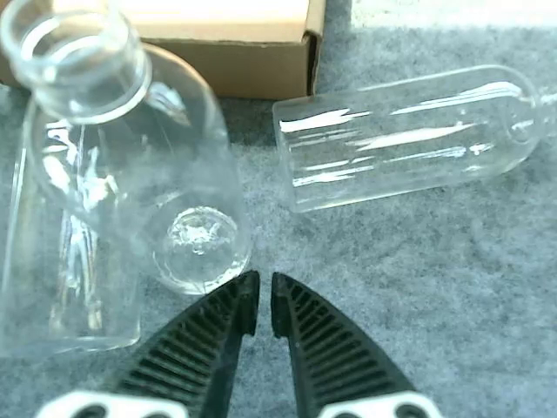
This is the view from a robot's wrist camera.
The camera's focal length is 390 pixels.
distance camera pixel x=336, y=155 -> 0.170m
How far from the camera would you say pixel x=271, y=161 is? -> 0.171m
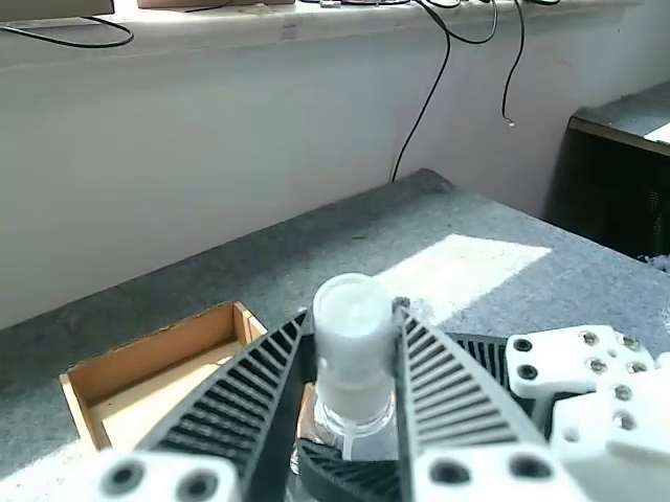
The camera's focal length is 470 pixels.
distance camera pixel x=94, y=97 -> 0.431m
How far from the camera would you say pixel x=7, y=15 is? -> 0.339m
